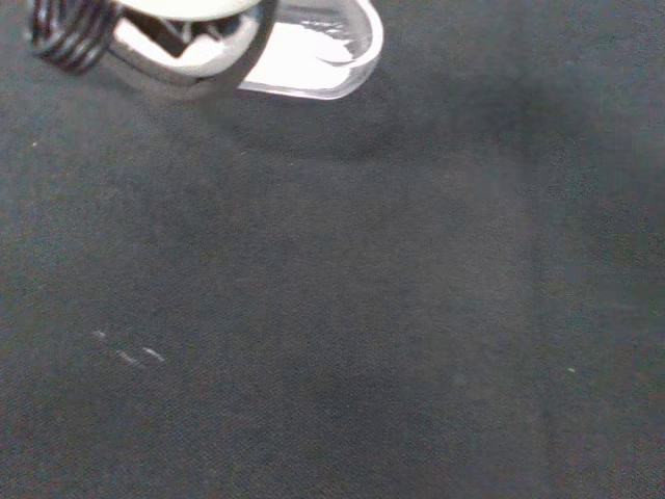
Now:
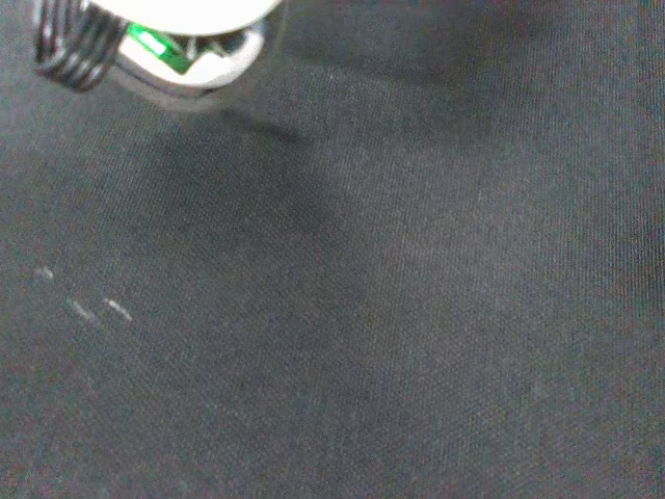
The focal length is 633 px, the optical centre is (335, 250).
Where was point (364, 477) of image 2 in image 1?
[339, 451]
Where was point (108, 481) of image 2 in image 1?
[161, 474]
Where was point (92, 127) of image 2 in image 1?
[118, 221]
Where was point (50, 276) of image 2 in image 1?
[102, 335]
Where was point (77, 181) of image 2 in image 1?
[112, 263]
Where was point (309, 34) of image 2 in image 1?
[270, 129]
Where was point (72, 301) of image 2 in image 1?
[120, 352]
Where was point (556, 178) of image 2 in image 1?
[464, 217]
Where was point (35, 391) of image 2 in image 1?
[103, 418]
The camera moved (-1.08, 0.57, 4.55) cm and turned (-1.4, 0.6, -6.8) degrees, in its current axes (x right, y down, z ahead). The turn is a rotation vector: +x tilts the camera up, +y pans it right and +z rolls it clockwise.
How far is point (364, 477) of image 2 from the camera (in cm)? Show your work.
Same point in image 1: (339, 451)
Lens distortion: small
Corrected for the turn = (339, 451) rotated by (1.4, -0.6, 6.8) degrees = (310, 433)
Disparity in x = 310 − 364 = -54 px
Pixels from centre = 310 − 335 = -25 px
Depth = (focal length × move right − pixels from centre × move ahead) ÷ disparity = (633 × (-1.08) − (-25) × 4.55) ÷ (-54) = (-683.64 − (-113.75)) ÷ (-54) = -569.89 ÷ (-54) = 10.6 cm
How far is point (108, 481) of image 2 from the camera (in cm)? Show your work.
Same point in image 1: (161, 474)
Lens distortion: small
Corrected for the turn = (161, 474) rotated by (1.4, -0.6, 6.8) degrees = (131, 435)
Disparity in y = 435 − 481 = -46 px
Pixels from centre = 435 − 250 = 185 px
Depth = (focal length × move down − pixels from centre × move ahead) ÷ disparity = (633 × 0.57 − 185 × 4.55) ÷ (-46) = (360.81 − 841.75) ÷ (-46) = -480.94 ÷ (-46) = 10.5 cm
